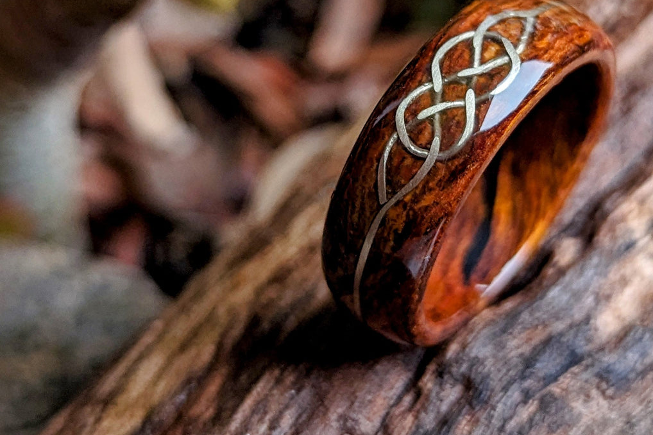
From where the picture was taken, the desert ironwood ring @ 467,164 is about 2.7 in away.
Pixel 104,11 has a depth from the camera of 3.3 in.
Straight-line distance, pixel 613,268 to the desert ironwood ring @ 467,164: 0.6 in.
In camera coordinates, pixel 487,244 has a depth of 3.3 in.
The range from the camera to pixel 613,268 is 3.1 in.
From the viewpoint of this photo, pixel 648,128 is 3.4 in away.
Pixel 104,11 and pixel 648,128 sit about 1.6 in from each other.
